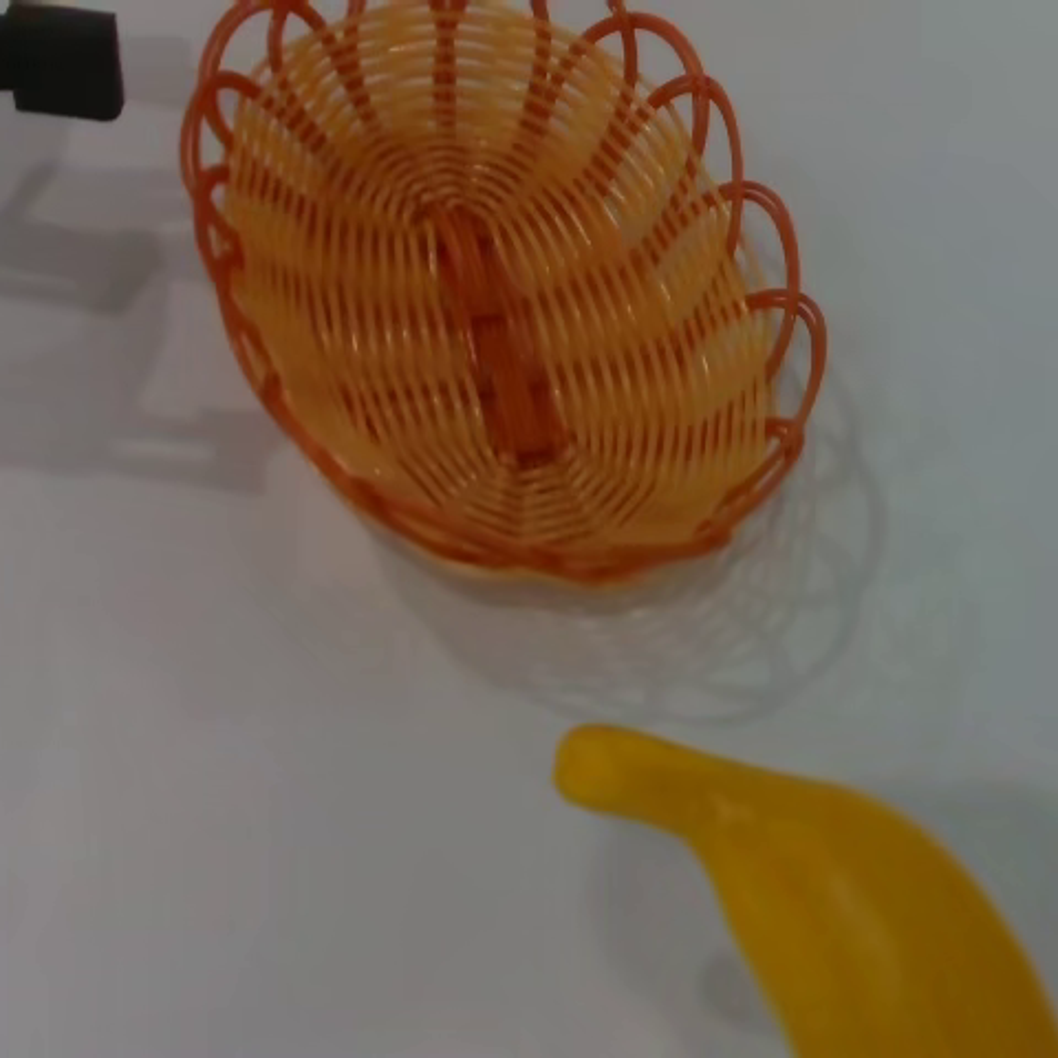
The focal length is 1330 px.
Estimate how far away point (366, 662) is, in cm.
26.6
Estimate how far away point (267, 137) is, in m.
0.301
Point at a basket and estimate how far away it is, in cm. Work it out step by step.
Position in the image: (503, 314)
Edges: (219, 292), (801, 292)
Span in pixels = 801 − 219 = 582 px
Physical span ≈ 12.2 cm
Distance from the camera = focal length × physical span / span in pixels = 1330 × 12.2 / 582 = 27.9 cm
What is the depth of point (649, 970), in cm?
24.1
